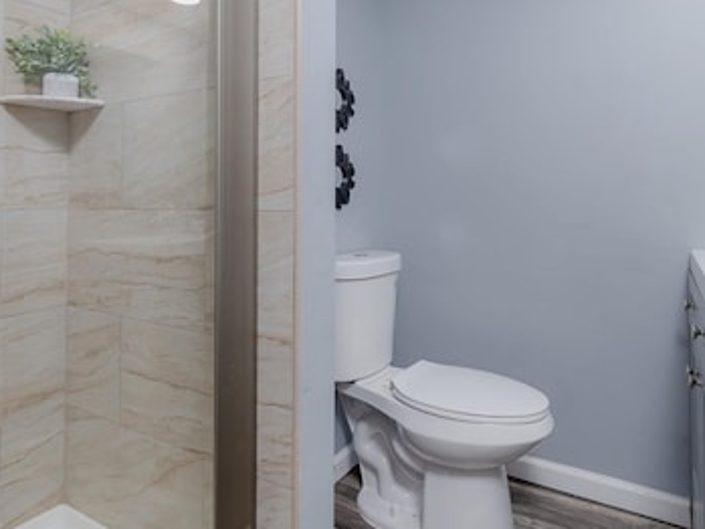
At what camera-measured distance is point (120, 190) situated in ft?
4.52

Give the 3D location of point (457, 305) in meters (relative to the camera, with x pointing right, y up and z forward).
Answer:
(0.45, -0.16, 1.92)

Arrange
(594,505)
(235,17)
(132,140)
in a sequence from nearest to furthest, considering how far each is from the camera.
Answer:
1. (235,17)
2. (132,140)
3. (594,505)

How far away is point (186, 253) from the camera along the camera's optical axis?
1.19 metres

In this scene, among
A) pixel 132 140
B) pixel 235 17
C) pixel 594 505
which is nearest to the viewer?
pixel 235 17

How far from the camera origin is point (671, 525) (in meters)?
1.52

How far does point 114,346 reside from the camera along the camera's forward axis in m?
1.45

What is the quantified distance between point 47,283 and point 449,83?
5.10ft

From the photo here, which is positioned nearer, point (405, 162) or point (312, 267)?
point (312, 267)

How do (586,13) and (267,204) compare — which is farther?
(586,13)

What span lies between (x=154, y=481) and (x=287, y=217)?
83 centimetres

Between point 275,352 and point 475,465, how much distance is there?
73cm

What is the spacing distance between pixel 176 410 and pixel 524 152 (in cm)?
143

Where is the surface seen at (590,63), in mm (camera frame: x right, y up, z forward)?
(872, 734, 1550)

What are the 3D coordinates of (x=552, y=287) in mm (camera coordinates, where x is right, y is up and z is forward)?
(770, -82, 1700)

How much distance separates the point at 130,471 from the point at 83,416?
9.4 inches

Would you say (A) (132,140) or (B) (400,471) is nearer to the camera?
(A) (132,140)

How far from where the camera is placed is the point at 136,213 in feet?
4.39

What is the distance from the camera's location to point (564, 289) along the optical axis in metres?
1.68

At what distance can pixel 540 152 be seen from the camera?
168 centimetres

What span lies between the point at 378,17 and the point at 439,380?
1550mm

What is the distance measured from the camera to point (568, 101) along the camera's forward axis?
5.28ft

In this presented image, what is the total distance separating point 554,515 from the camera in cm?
162
